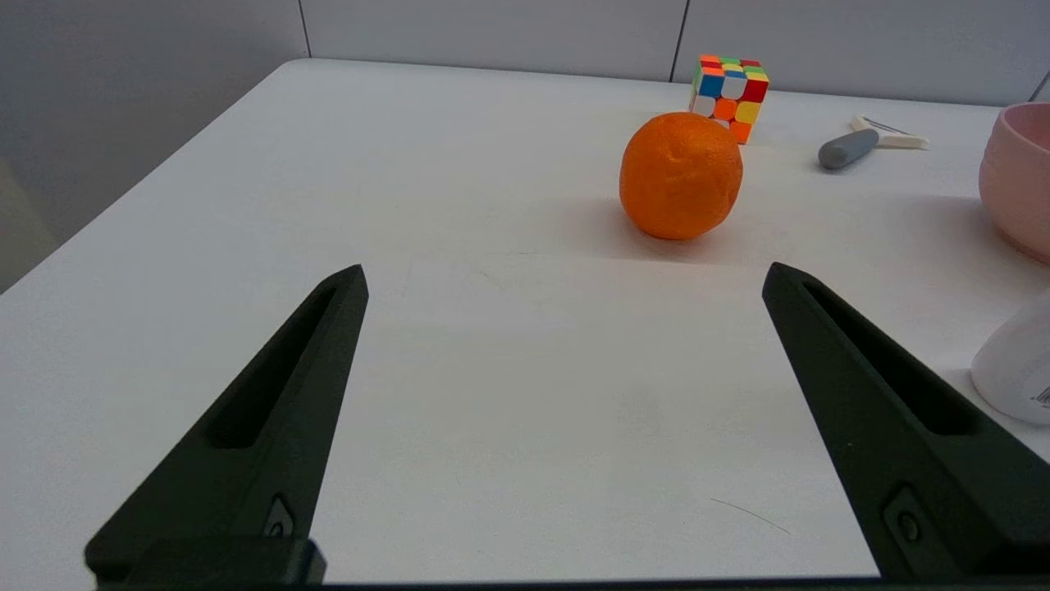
the orange located at (683, 165) aperture needed ... 7.2 centimeters
estimated depth of the orange located at (683, 165) ... 30.3 centimeters
